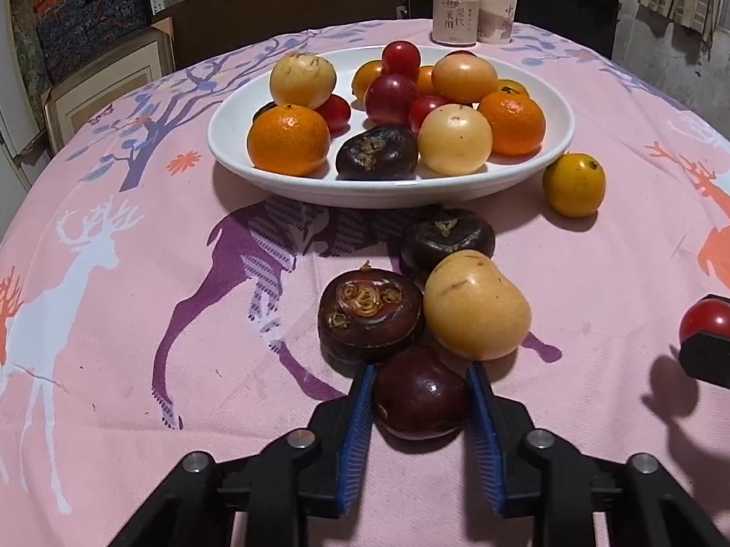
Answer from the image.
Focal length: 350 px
Would panning the wrist camera slightly left bring the yellow-orange citrus at (573, 184) nearer the image centre?
Answer:
no
If the paper cup at (496, 16) were pushed directly away from the centre of the photo, which way would it move in the image, left or right?
Answer:
right
If I stand where the camera is, which way do I move my hand to go from the yellow-orange citrus at (573, 184) to the dark brown fruit at (369, 312), right or left?
Answer:
left
To push the paper cup at (496, 16) off the farther of the photo's left and right edges, which side of it do I poke, right or left?
Answer:
right
In a NumPy image array indexed as img[row, col] with row 0 at the top, is the row index of the yellow fruit at (473, 307) smaller than that of the can at (455, 14)?
Answer:
no
A gripper starting at the camera moves straight at a fixed speed. Which of the dark brown fruit at (369, 312) or the can at (455, 14) takes less time to reach?
Answer:
the dark brown fruit
